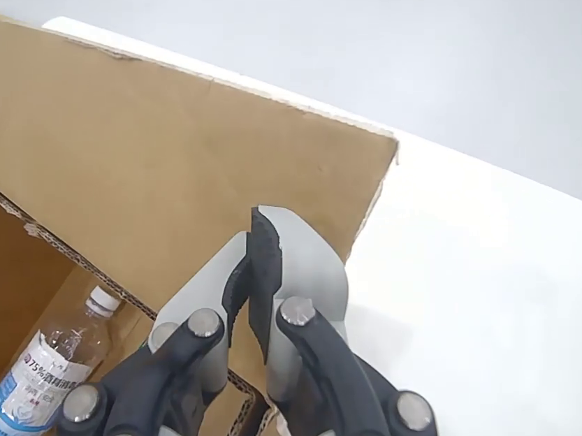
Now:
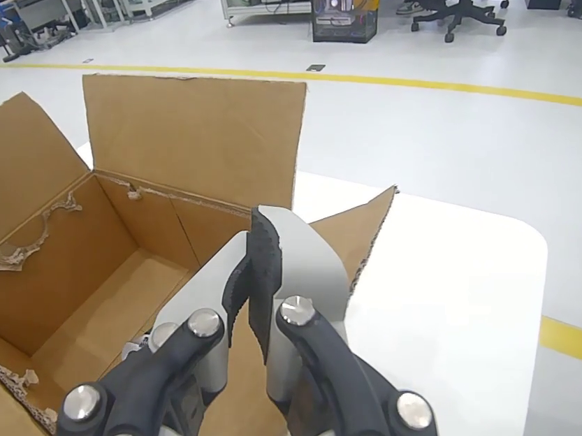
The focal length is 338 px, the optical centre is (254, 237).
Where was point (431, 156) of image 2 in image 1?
[521, 17]
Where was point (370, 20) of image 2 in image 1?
out of view
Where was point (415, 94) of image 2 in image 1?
out of view
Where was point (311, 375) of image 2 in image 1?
on the gripper
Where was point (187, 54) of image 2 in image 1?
out of view
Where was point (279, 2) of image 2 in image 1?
out of view
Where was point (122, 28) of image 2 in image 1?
out of view
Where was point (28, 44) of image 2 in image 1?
out of view
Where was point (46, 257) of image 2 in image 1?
out of view
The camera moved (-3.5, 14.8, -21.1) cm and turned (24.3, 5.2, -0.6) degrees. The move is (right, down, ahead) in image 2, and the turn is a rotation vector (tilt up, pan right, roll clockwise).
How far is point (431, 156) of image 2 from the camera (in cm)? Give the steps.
Same point in image 1: (521, 17)
Lens distortion: too large to triangulate
Depth ≈ 148.9 cm
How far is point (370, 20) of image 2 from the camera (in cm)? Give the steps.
Same point in image 1: out of view, so can't triangulate
Depth ≈ 245.6 cm
